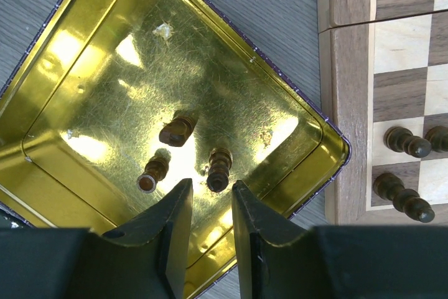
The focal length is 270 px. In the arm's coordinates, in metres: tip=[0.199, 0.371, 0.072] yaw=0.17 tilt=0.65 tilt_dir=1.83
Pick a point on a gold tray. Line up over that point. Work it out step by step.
Gold tray: pixel (134, 60)
Spot straight below the gripper: (211, 179)
Gap right in the image ~ -0.056 m
Gap up in the image ~ 0.070 m
Image right, in the arm's axes = (cos(yaw), sin(yaw)) = (cos(0.17), sin(0.17)) = (0.986, 0.169)
Image up, in the arm's axes = (-sin(yaw), cos(yaw)) = (-0.169, 0.986)
Move = gap right * image right + gap up * image up = -0.056 * (0.986, 0.169) + 0.070 * (-0.169, 0.986) = (-0.067, 0.060) m
New position = tip + move = (0.199, 0.371) + (-0.067, 0.060) = (0.132, 0.431) m
Length of the move = sqrt((-0.067)**2 + 0.060**2) = 0.090 m
Already lined up (within 0.02 m)? 0.090 >= 0.02, so no
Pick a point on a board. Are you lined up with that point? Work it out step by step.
Board: pixel (401, 65)
Spot straight below the gripper: (211, 179)
Gap right in the image ~ 0.111 m
Gap up in the image ~ 0.066 m
Image right, in the arm's axes = (cos(yaw), sin(yaw)) = (cos(0.17), sin(0.17)) = (0.986, 0.169)
Image up, in the arm's axes = (-sin(yaw), cos(yaw)) = (-0.169, 0.986)
Move = gap right * image right + gap up * image up = 0.111 * (0.986, 0.169) + 0.066 * (-0.169, 0.986) = (0.098, 0.084) m
New position = tip + move = (0.199, 0.371) + (0.098, 0.084) = (0.297, 0.455) m
Length of the move = sqrt(0.098**2 + 0.084**2) = 0.129 m
Lined up (within 0.02 m)? 0.129 >= 0.02, so no
